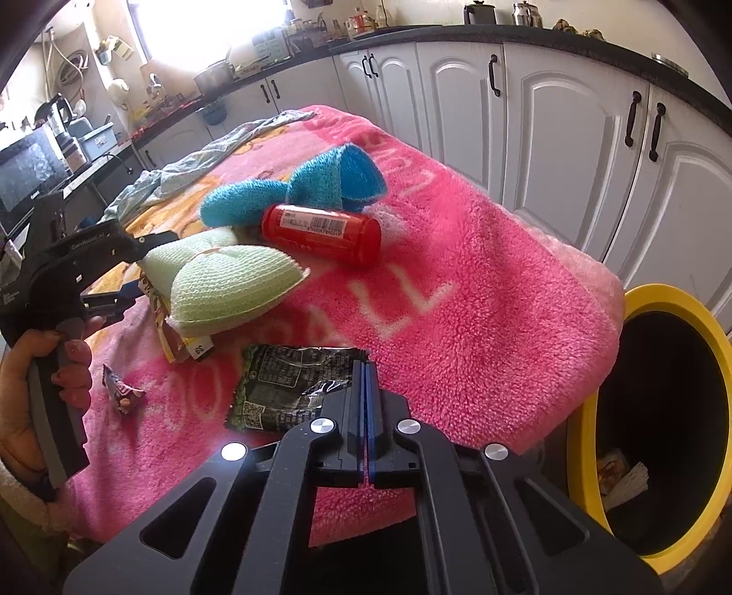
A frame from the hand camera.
(1) Is the point at (223, 172) nearer to the camera than the point at (558, 170), or the other way round?
A: the point at (223, 172)
B: the point at (558, 170)
Solution: A
(2) Please estimate how far the point at (179, 197) lies from the point at (338, 401).
A: 79.5cm
B: 31.1cm
C: 49.7cm
D: 127.1cm
Solution: C
(3) Range to the point at (160, 183)?
A: 84.0cm
B: 42.7cm
Solution: B
(4) Say the depth of the point at (179, 197).
A: 40.1cm
B: 57.7cm
C: 19.4cm
D: 27.9cm
Solution: A
(5) If I drew a straight line from the point at (223, 172) to the point at (558, 170), how long would it be?
A: 306.3cm
B: 37.8cm
C: 152.5cm
D: 75.9cm
Solution: D
